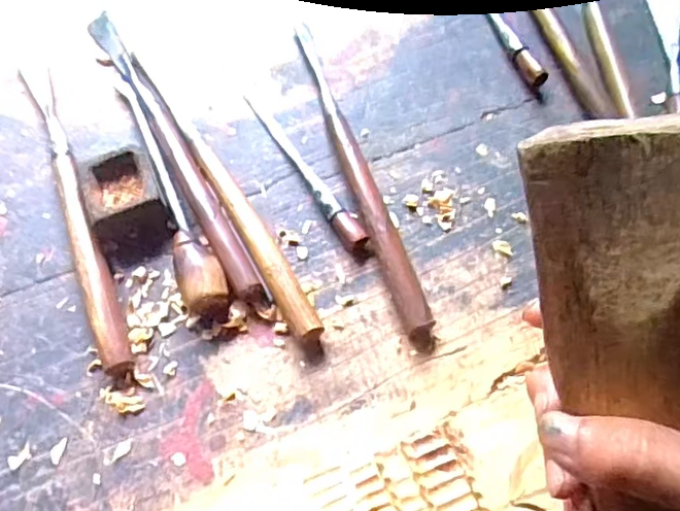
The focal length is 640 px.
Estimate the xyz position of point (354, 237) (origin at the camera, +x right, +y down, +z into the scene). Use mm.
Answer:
(9, -11, 400)

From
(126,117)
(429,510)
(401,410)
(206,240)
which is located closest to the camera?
(429,510)

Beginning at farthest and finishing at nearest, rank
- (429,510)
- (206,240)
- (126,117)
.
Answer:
(126,117) → (206,240) → (429,510)

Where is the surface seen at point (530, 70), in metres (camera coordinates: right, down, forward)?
(0.138, -0.135, 0.463)

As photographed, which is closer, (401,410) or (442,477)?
(442,477)

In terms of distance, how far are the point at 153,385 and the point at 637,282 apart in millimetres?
274

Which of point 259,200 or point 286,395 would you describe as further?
point 259,200

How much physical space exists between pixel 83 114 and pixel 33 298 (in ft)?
0.448

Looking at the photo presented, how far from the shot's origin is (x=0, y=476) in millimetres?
352

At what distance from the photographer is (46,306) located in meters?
0.396

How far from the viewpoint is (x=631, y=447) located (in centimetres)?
20.0

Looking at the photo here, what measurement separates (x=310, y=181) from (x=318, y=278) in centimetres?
6.7

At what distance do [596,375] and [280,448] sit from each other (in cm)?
19.7

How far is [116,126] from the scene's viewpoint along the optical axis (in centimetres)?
44.5

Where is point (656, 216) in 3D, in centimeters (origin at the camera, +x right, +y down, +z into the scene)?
(9.6, -1.2, 19.3)

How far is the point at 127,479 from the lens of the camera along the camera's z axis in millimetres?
351

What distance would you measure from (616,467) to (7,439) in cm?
32.1

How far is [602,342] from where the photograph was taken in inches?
8.33

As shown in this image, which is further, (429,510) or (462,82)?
(462,82)

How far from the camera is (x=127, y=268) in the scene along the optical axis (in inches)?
15.92

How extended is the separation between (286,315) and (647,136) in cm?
24.0

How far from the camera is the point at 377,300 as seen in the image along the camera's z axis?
1.295 feet

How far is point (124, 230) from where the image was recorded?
0.414 meters
